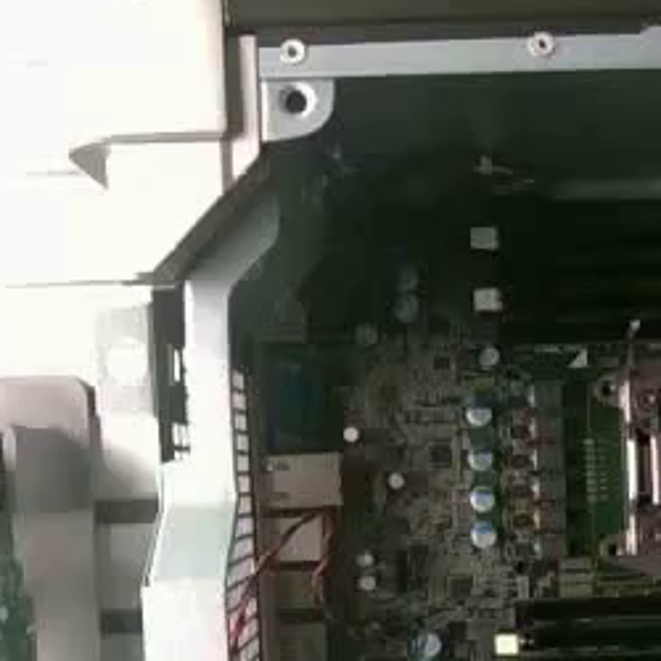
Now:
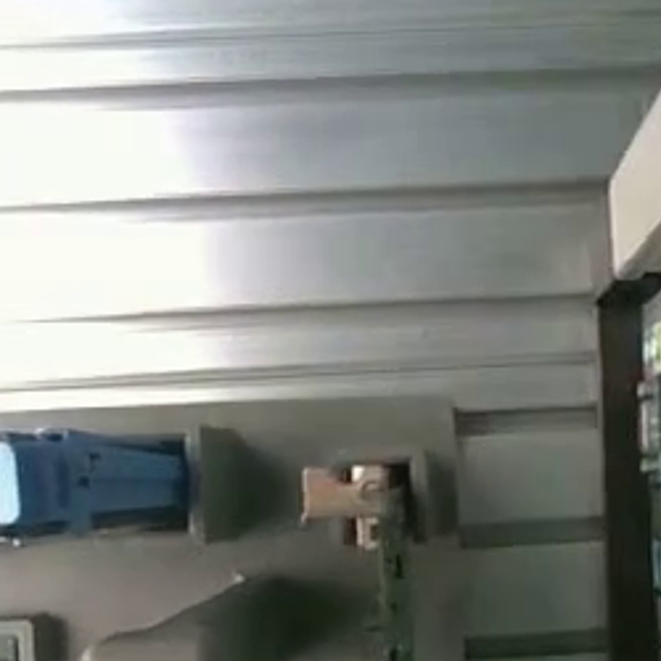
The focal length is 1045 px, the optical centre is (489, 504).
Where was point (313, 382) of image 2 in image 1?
out of view
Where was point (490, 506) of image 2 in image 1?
[124, 482]
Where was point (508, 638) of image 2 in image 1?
hidden
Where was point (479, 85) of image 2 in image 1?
hidden
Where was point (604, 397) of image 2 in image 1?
hidden
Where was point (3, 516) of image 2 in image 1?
out of view
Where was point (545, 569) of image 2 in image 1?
hidden
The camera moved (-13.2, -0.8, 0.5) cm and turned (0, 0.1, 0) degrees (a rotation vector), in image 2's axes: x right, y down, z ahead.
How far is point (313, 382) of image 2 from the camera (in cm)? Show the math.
Match in image 1: out of view, so can't triangulate
Depth ≈ 36.7 cm
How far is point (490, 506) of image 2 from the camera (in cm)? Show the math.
Match in image 1: (124, 482)
Lens distortion: small
With the camera's turn undone = (124, 482) rotated by (0, -0.1, 0) degrees = (122, 482)
Disparity in x = 122 - 490 = -368 px
Pixels from centre = 122 - 489 = -367 px
Depth = (focal length · move right - pixels from centre · move ahead) / disparity = (1045 · (-13.2) - (-367) · 0.5) / (-368) = (-13794 - (-183.5)) / (-368) = -13610.5 / (-368) = 37.0 cm
